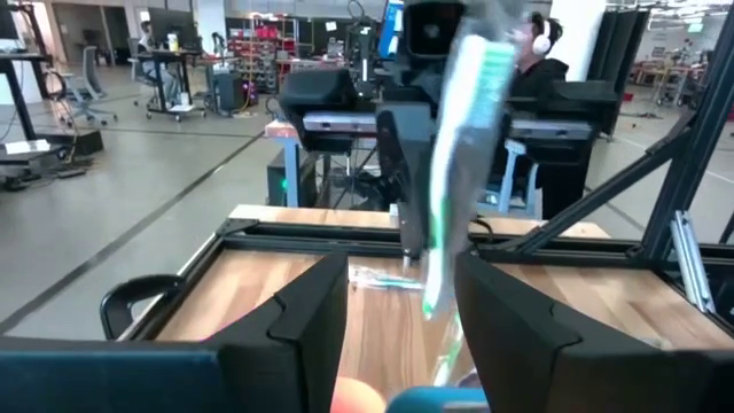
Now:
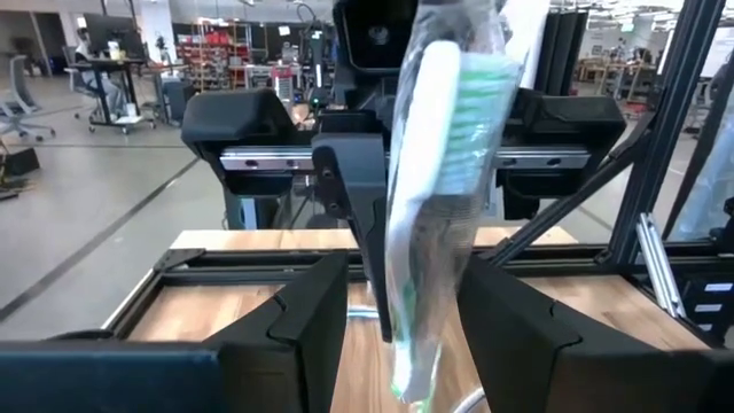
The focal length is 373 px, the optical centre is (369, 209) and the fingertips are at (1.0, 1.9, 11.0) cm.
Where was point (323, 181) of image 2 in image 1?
[382, 139]
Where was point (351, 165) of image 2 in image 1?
[405, 126]
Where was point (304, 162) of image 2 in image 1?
[366, 126]
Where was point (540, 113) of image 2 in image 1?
[554, 94]
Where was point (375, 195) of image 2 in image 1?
[422, 148]
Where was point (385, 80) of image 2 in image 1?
[433, 65]
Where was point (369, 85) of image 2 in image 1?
[420, 68]
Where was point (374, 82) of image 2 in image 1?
[424, 65]
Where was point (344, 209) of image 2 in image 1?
[395, 163]
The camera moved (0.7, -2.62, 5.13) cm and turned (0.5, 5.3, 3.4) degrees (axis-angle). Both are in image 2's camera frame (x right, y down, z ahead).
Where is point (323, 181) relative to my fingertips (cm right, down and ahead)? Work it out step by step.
In image 1: (382, 139)
Lens distortion: small
With the camera's turn undone = (382, 139) rotated by (-0.5, -5.3, -3.4) degrees = (343, 143)
Shift in y = 143 - 181 = -38 px
Pixels from centre = 143 - 209 = -66 px
Depth = (focal length * move down - pixels from centre * move ahead) / shift = (373 * (-2.62) - (-66) * 5.13) / (-38) = (-977.26 - (-338.58)) / (-38) = -638.68 / (-38) = 16.8 cm
Right of the camera = (x - centre x) * depth / focal length = (323 - 369) * 16.8 / 373 = -2.1 cm
Down from the camera = (y - centre y) * depth / focal length = (181 - 209) * 16.8 / 373 = -1.3 cm
Offset = (right, down, depth) - fingertips = (-2.1, -1.3, 16.8) - (1.0, 1.9, 11.0) = (-3.1, -3.2, 5.8) cm
Between the fingers? no
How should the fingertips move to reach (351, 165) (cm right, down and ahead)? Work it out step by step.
In image 1: (405, 126)
Lens distortion: small
With the camera's turn undone = (405, 126) rotated by (-0.5, -5.3, -3.4) degrees = (366, 129)
Shift in y = 129 - 165 = -36 px
Pixels from centre = 129 - 209 = -80 px
Depth = (focal length * move down - pixels from centre * move ahead) / shift = (373 * (-2.62) - (-80) * 5.13) / (-36) = (-977.26 - (-410.4)) / (-36) = -566.86 / (-36) = 15.7 cm
Right of the camera = (x - centre x) * depth / focal length = (351 - 369) * 15.7 / 373 = -0.8 cm
Down from the camera = (y - centre y) * depth / focal length = (165 - 209) * 15.7 / 373 = -1.9 cm
Offset = (right, down, depth) - fingertips = (-0.8, -1.9, 15.7) - (1.0, 1.9, 11.0) = (-1.8, -3.8, 4.7) cm
Between the fingers? no
